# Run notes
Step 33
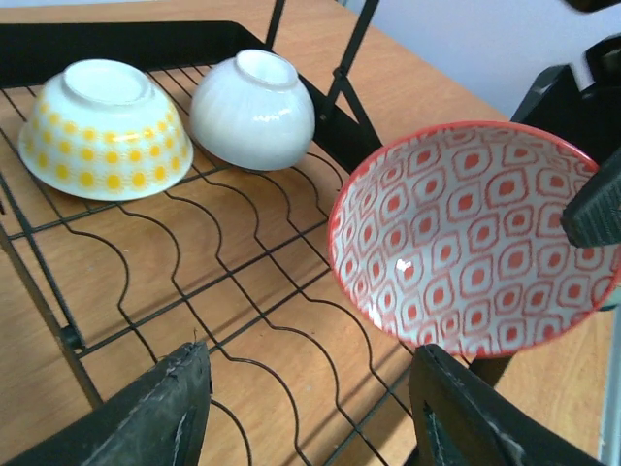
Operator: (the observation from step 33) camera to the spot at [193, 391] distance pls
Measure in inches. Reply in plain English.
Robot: The spot at [193, 391] sits about 3.4 inches away.
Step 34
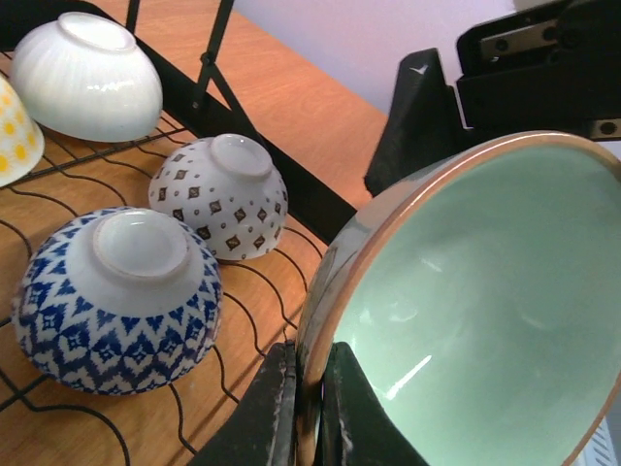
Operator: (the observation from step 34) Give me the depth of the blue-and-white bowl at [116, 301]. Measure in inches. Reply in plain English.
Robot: The camera is 7.2 inches from the blue-and-white bowl at [116, 301].
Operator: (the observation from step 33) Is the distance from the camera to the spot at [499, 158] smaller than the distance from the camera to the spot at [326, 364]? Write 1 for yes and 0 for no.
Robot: 1
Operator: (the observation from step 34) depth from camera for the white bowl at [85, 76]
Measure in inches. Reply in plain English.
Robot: Its depth is about 11.4 inches.
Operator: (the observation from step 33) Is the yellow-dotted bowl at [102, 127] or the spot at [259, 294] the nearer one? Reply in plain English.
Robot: The yellow-dotted bowl at [102, 127], by the look of it.
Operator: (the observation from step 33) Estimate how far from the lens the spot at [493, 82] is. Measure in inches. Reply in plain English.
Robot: Approximately 28.0 inches.
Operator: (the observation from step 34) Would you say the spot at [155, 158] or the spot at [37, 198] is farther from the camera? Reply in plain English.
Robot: the spot at [155, 158]
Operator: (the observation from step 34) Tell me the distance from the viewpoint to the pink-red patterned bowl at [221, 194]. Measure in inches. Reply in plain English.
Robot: 10.7 inches or so.
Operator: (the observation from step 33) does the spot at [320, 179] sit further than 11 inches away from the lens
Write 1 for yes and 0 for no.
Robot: 1
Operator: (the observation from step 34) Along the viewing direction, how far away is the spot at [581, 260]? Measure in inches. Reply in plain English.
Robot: Maybe 5.2 inches.
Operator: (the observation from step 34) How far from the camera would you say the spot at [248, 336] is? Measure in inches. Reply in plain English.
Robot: Its depth is about 11.1 inches.
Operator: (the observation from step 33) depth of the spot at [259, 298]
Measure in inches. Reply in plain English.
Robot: 11.1 inches.
